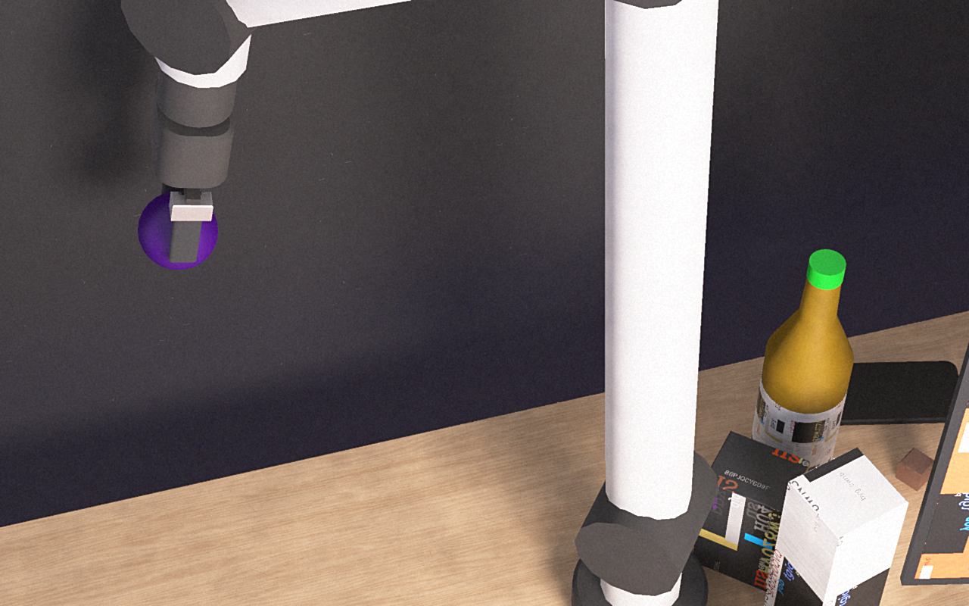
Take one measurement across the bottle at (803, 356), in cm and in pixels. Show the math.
Real span ≈ 7.5 cm
Endpoints: (766, 348), (852, 367)
Span in pixels = √((852 - 766)² + (367 - 348)²) = 88 px
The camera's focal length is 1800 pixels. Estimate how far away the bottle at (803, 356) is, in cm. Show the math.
Distance from the camera = focal length × real span / span in pixels = 1800 × 7.5 / 88 = 153.4 cm
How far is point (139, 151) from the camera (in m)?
1.616
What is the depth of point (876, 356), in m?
1.814
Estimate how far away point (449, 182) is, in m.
1.751
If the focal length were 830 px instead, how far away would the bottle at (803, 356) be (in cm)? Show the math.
Distance from the camera = focal length × real span / span in pixels = 830 × 7.5 / 88 = 70.7 cm
